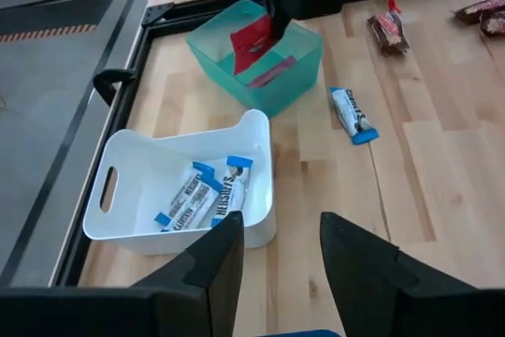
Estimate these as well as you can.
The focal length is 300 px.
Q1. How far are the gripper fingertips from the green tray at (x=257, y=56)? Measure in inches.
A1. 14.5

